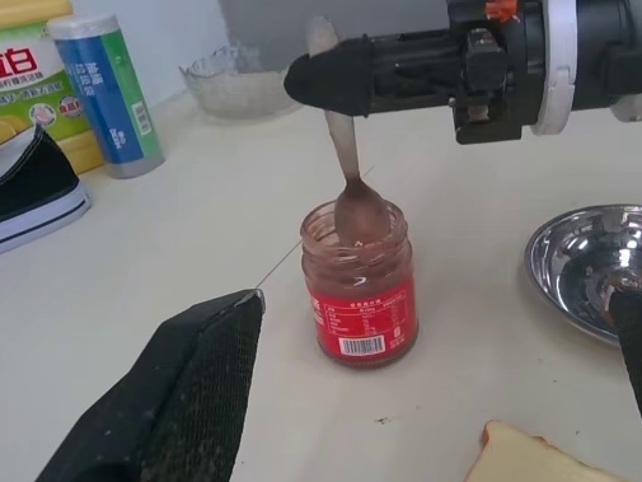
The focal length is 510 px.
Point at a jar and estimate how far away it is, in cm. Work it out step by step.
Pixel: (360, 285)
Edges: (307, 288), (412, 279)
Size in pixels = √((412 - 307)² + (288 - 279)²) = 105 px
Actual size ≈ 5.2 cm
Distance from the camera = focal length × actual size / size in pixels = 510 × 5.2 / 105 = 25.3 cm
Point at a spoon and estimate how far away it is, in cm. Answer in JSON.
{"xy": [360, 211], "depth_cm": 23.5}
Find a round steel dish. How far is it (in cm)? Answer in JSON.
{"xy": [591, 251], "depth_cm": 31.4}
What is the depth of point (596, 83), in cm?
18.8
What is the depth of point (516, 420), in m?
0.230
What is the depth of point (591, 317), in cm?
27.2
